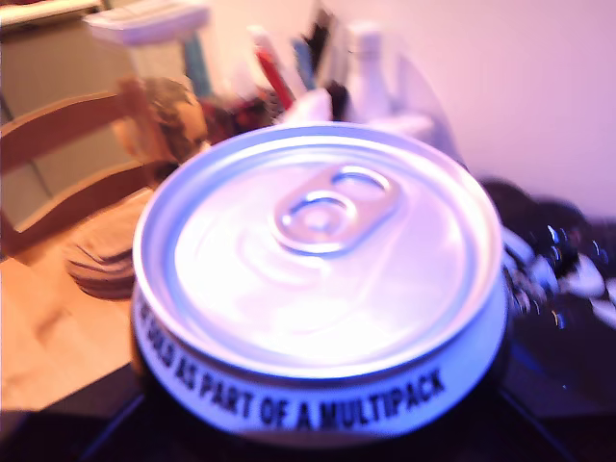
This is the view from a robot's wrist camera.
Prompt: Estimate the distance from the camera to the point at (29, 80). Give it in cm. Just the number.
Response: 145.3

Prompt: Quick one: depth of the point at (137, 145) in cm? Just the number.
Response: 74.4

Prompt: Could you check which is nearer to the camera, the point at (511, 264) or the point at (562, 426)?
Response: point at (562, 426)

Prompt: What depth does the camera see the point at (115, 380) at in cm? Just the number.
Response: 8.9

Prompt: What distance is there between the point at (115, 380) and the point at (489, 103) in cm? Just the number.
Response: 53.7

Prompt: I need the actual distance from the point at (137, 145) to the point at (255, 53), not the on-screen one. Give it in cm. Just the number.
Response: 27.8

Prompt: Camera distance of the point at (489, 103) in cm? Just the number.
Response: 52.6

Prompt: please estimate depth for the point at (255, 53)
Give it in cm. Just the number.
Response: 60.6

